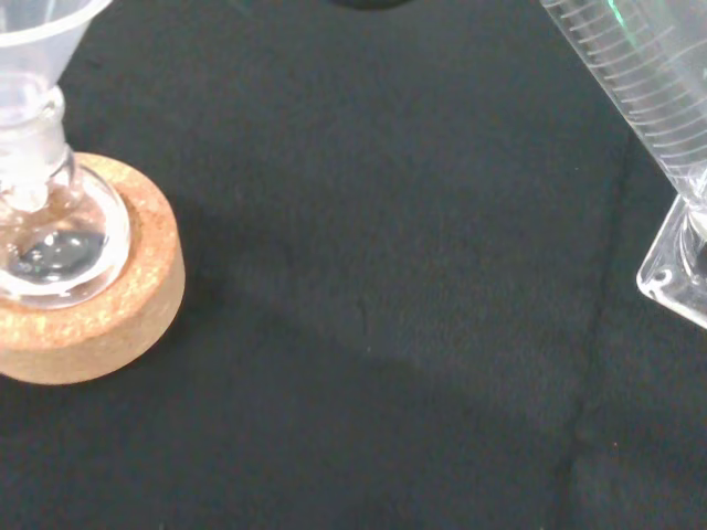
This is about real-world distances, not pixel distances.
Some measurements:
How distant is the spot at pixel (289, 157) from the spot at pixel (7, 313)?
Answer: 13.7 cm
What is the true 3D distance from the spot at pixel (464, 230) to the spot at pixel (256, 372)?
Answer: 11.1 cm
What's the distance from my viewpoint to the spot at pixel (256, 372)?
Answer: 24.8 cm
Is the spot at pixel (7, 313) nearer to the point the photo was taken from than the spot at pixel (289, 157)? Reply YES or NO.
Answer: YES
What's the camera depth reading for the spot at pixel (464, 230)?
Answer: 29.6 cm
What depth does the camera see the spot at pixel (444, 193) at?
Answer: 30.5 cm
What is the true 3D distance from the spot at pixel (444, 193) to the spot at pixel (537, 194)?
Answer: 4.4 cm
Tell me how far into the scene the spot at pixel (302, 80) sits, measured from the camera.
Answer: 33.2 cm
